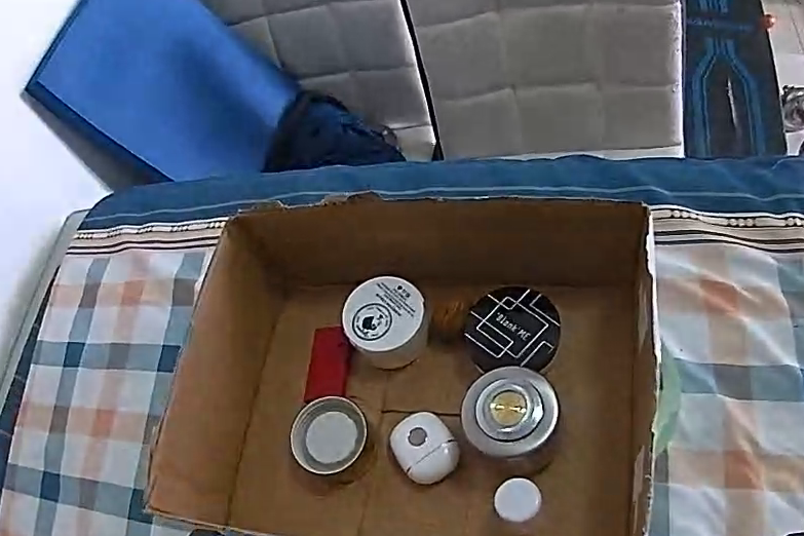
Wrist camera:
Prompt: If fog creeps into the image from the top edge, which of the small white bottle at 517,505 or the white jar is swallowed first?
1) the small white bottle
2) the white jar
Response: 2

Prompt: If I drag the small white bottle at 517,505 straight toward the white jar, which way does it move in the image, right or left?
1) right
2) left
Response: 2

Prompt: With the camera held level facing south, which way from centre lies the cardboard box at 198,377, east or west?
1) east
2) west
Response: 1

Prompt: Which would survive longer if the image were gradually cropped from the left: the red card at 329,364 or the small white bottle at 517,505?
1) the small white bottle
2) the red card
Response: 1

